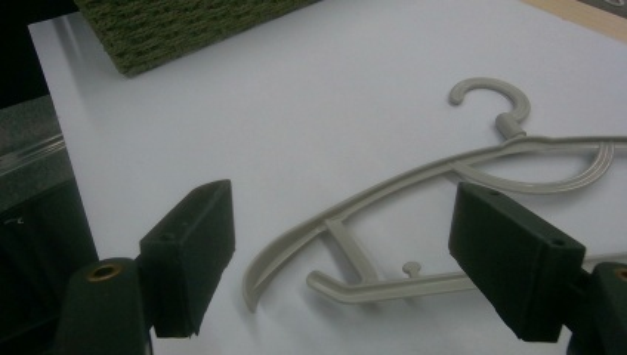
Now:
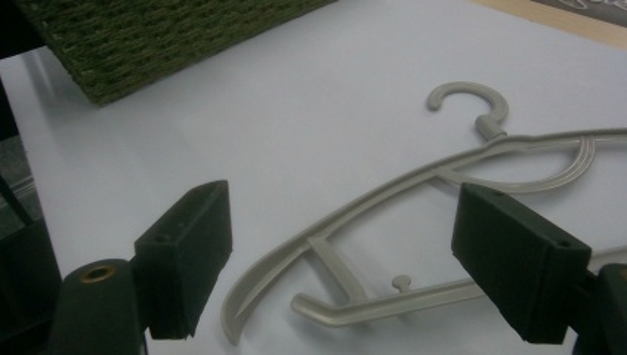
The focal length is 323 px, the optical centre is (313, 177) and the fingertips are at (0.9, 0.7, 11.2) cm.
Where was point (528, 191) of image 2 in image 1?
[541, 192]
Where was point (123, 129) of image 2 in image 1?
[150, 101]
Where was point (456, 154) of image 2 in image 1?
[473, 150]
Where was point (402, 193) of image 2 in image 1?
[416, 185]
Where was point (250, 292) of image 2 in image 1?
[268, 266]
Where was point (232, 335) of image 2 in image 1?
[251, 302]
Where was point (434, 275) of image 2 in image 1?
[443, 264]
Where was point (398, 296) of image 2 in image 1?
[407, 281]
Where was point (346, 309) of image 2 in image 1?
[358, 289]
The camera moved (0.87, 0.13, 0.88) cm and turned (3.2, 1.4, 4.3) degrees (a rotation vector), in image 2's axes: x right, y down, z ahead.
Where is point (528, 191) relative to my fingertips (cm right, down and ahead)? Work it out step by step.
Same point in image 1: (541, 192)
Lens distortion: small
Corrected for the turn = (541, 192) rotated by (-3.2, -1.4, -4.3) degrees = (531, 193)
Shift in x = 531 − 528 = 3 px, too small to triangulate
Estimated depth ≈ 21.5 cm
Right of the camera ≈ 14.5 cm
Down from the camera ≈ 1.0 cm
Offset = (right, down, depth) − fingertips = (14.5, 1.0, 21.5) − (0.9, 0.7, 11.2) = (13.6, 0.3, 10.3) cm
Between the fingers? no
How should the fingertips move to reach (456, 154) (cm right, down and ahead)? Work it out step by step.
Same point in image 1: (473, 150)
Lens distortion: small
Corrected for the turn = (473, 150) rotated by (-3.2, -1.4, -4.3) degrees = (461, 157)
Shift in x = 461 − 456 = 5 px, too small to triangulate
Estimated depth ≈ 24.0 cm
Right of the camera = (x − centre x) × depth / focal length = (456 − 313) × 24.0 / 323 = 10.6 cm
Down from the camera = (y − centre y) × depth / focal length = (154 − 177) × 24.0 / 323 = -1.7 cm
Offset = (right, down, depth) − fingertips = (10.6, -1.7, 24.0) − (0.9, 0.7, 11.2) = (9.7, -2.4, 12.8) cm
Between the fingers? no
